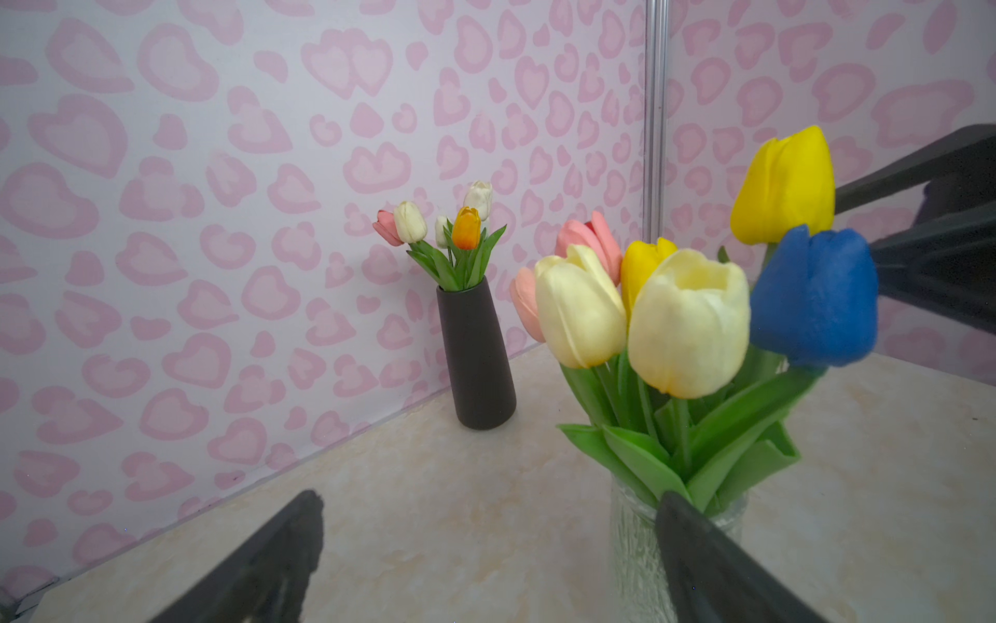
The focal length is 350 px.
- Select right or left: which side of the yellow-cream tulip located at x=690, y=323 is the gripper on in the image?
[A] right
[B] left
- B
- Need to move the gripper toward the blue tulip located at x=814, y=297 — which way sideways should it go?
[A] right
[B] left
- A
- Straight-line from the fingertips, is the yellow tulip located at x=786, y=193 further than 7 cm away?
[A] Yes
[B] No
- A
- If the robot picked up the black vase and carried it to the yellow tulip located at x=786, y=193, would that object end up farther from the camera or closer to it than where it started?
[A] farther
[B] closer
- B
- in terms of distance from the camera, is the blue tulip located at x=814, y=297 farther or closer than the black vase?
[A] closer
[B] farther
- A
